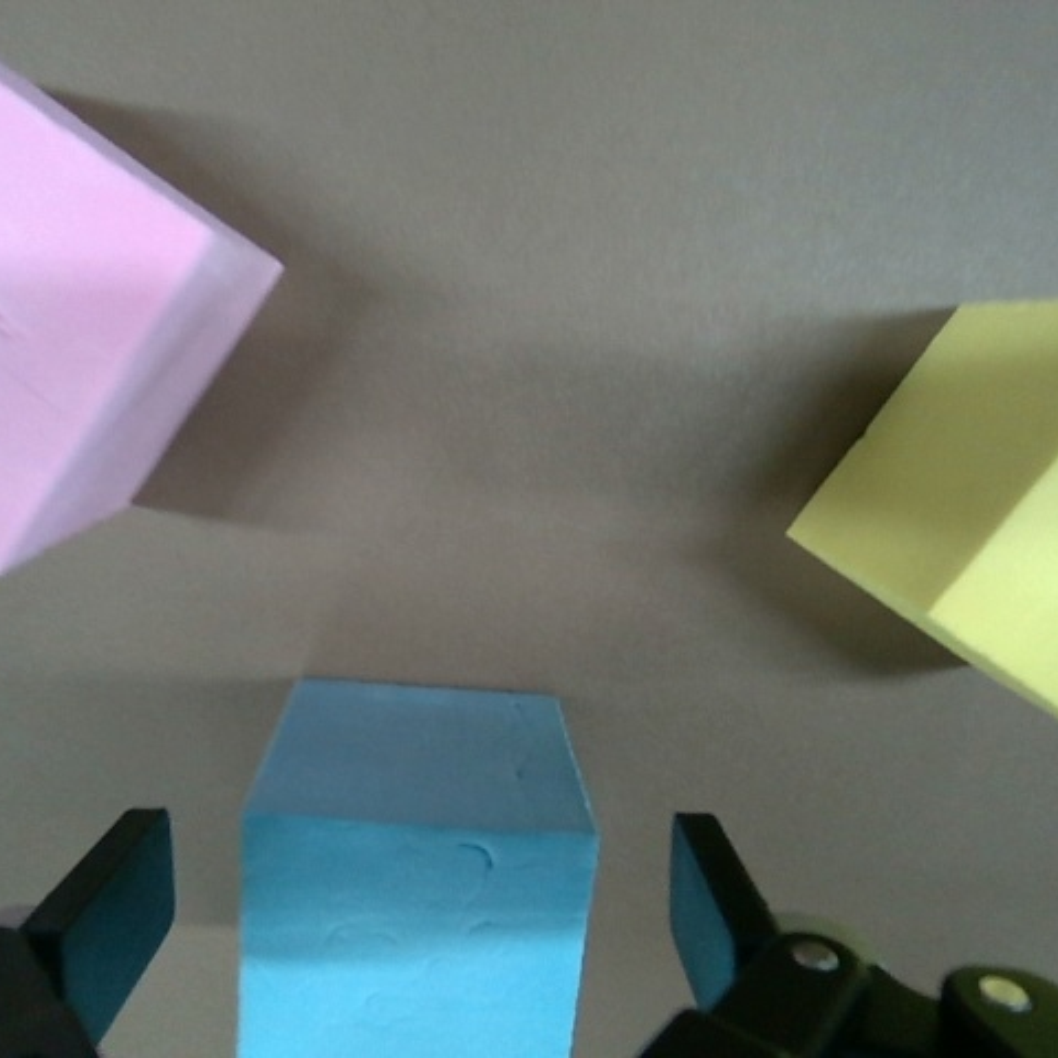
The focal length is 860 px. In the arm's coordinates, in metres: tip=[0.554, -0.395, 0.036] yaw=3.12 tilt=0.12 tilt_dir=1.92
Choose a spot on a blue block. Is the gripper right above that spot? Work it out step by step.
Blue block: pixel (419, 847)
Spot straight below the gripper: (420, 861)
Error right in the image ≈ 0.001 m
Error up in the image ≈ 0.015 m
Image right, in the arm's axes = (cos(yaw), sin(yaw)) = (cos(3.12), sin(3.12)) = (-1.000, 0.022)
Image up, in the arm's axes = (-sin(yaw), cos(yaw)) = (-0.022, -1.000)
Move = error right * image right + error up * image up = 0.001 * (-1.000, 0.022) + 0.015 * (-0.022, -1.000) = (-0.001, -0.015) m
Target = tip + move = (0.554, -0.395) + (-0.001, -0.015) = (0.553, -0.410) m
Distance to move = sqrt((-0.001)^2 + (-0.015)^2) = 0.015 m
Lined up (within 0.02 m)? 0.015 < 0.02, so yes
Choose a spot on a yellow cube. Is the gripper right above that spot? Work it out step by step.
Yellow cube: pixel (999, 508)
Spot straight below the gripper: (420, 861)
Error right in the image ≈ 0.096 m
Error up in the image ≈ 0.069 m
Image right, in the arm's axes = (cos(yaw), sin(yaw)) = (cos(3.12), sin(3.12)) = (-1.000, 0.022)
Image up, in the arm's axes = (-sin(yaw), cos(yaw)) = (-0.022, -1.000)
Move = error right * image right + error up * image up = 0.096 * (-1.000, 0.022) + 0.069 * (-0.022, -1.000) = (-0.098, -0.067) m
Target = tip + move = (0.554, -0.395) + (-0.098, -0.067) = (0.456, -0.462) m
Distance to move = sqrt((-0.098)^2 + (-0.067)^2) = 0.119 m
Lined up (within 0.02 m)? 0.119 >= 0.02, so no
